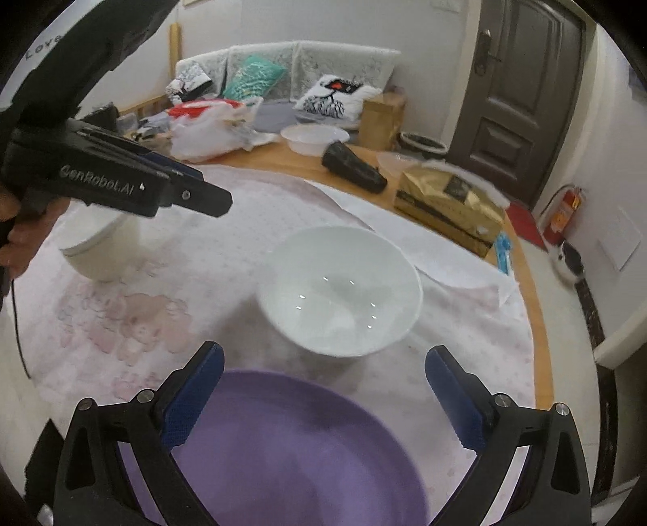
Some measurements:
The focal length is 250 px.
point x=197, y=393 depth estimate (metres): 0.079
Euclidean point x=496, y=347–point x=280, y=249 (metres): 0.232
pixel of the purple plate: x=283, y=448
